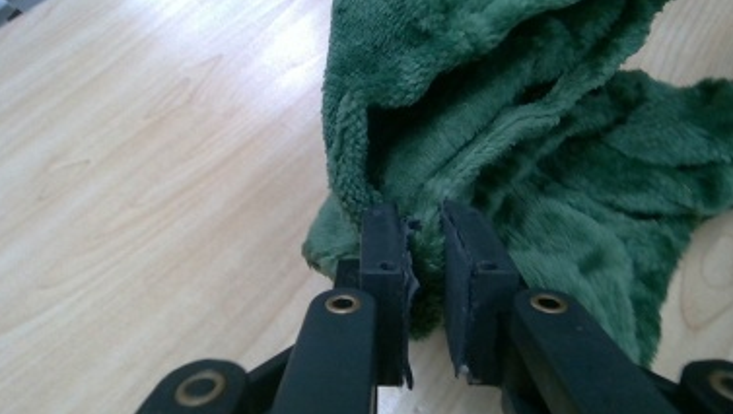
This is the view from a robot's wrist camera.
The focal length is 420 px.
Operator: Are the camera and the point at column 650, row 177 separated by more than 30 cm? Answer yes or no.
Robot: no
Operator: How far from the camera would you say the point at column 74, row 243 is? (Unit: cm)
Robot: 20.8
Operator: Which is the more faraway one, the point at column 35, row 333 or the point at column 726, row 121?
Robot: point at column 35, row 333
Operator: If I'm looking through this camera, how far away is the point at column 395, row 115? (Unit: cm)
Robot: 11.6
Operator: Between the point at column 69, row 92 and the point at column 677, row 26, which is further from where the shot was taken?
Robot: point at column 69, row 92
